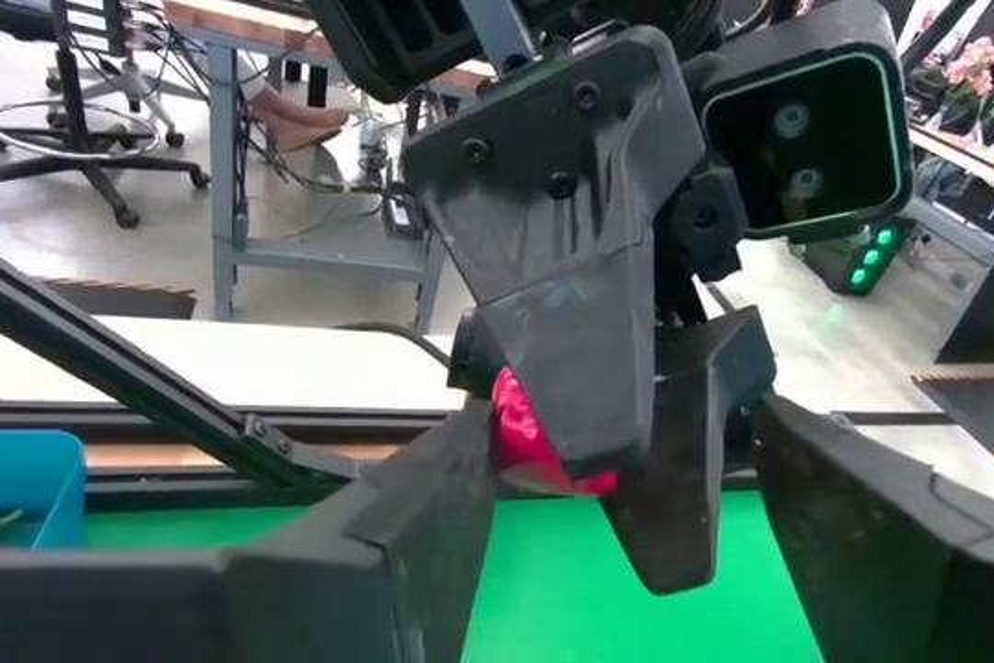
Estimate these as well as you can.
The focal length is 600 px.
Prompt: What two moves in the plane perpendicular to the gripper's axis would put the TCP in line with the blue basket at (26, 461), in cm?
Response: 28.6 left, 11.4 down

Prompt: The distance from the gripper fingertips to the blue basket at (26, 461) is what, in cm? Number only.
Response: 34.9

